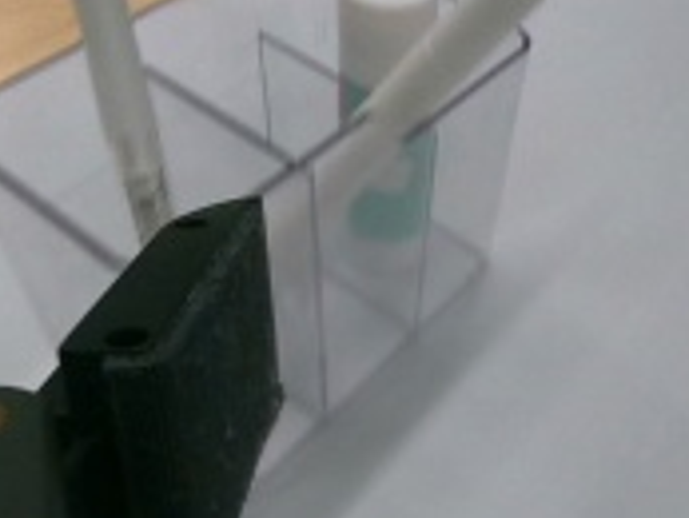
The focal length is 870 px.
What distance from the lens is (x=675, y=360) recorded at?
0.851 feet

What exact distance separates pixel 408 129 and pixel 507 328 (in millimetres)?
95

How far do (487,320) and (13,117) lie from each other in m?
0.147

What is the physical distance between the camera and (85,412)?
0.273 feet

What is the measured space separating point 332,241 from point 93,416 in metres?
0.118

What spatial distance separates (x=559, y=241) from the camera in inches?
11.58

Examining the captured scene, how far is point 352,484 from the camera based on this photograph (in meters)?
0.234

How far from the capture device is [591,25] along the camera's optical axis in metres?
0.381

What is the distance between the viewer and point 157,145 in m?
0.201

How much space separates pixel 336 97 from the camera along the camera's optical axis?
233 mm

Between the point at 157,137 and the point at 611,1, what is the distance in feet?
0.879

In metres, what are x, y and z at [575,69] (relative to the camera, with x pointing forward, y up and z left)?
(0.359, 0.078, -0.097)

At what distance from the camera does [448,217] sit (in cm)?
24.1

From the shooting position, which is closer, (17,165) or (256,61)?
(17,165)

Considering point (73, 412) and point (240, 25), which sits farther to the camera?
point (240, 25)

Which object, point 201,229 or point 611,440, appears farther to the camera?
point 611,440

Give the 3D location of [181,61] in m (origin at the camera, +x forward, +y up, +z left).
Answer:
(0.217, 0.046, 0.038)
